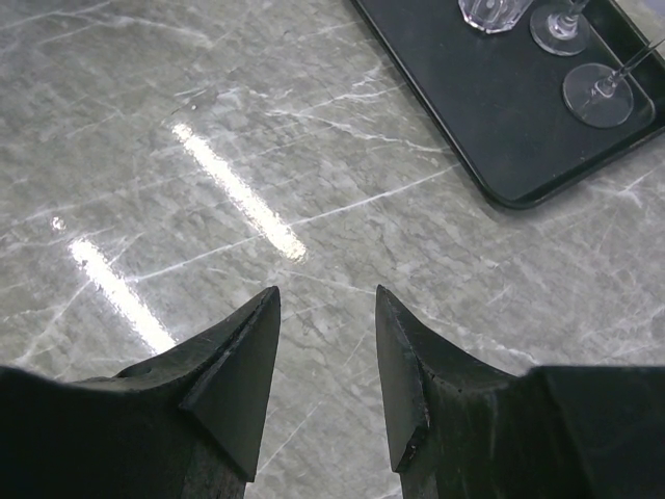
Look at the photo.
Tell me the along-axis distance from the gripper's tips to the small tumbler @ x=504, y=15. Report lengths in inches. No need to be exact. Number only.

14

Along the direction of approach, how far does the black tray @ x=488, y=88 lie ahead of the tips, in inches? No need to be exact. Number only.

12

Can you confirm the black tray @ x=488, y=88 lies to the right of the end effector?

yes

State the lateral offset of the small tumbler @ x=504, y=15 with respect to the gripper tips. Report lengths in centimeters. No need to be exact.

17 to the right

